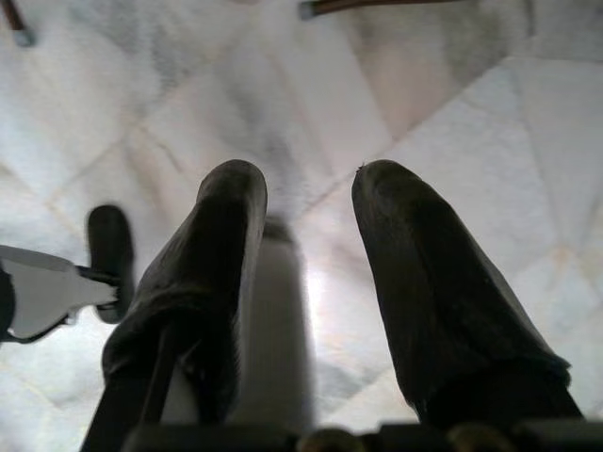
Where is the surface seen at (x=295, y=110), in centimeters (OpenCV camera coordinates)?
(-1.1, -17.6, 61.0)

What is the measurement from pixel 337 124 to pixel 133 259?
1.314ft

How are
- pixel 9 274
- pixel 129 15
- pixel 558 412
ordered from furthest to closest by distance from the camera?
pixel 129 15 > pixel 9 274 > pixel 558 412

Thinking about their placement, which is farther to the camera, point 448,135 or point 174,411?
point 448,135

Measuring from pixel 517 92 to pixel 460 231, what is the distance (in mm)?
702

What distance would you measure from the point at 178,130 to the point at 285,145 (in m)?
0.171

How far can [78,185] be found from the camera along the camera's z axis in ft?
1.959

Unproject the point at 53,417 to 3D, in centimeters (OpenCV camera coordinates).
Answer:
(-42.5, 33.9, 63.9)

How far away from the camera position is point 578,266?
689mm

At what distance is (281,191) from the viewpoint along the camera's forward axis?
0.624 m

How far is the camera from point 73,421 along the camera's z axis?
0.641 meters

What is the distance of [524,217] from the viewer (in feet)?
2.196

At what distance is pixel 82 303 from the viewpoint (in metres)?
0.475

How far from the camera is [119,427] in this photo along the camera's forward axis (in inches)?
2.65

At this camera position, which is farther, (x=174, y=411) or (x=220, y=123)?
(x=220, y=123)

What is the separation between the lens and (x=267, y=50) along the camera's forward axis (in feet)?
1.953

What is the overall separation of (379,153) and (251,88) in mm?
234

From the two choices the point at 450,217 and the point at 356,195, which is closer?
the point at 450,217

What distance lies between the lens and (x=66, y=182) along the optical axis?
595 millimetres

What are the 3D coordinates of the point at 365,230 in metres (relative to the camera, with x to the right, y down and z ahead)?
(0.016, 0.003, 0.094)

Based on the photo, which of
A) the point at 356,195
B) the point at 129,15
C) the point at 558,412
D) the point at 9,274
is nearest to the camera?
the point at 558,412

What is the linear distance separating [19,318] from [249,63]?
45.7 cm
